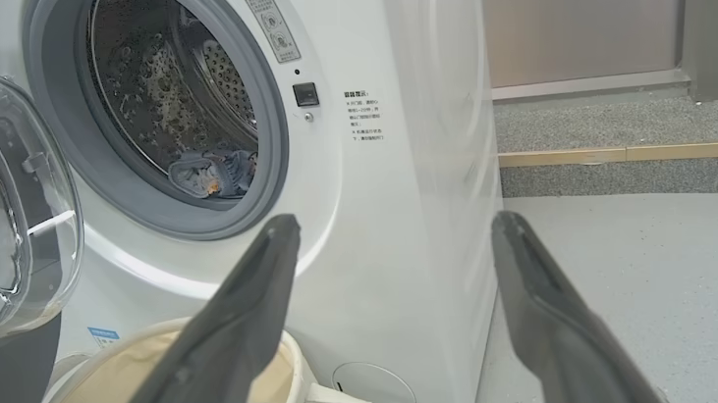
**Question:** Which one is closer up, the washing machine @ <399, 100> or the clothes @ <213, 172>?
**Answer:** washing machine

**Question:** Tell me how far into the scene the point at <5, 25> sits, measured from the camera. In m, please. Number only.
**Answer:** 0.559

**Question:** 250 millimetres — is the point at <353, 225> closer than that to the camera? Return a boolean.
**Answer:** False

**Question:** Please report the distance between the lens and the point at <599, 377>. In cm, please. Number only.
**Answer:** 6.9

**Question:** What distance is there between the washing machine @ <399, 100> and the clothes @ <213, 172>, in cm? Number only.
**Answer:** 36.1

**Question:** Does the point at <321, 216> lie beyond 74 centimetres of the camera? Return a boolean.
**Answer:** False

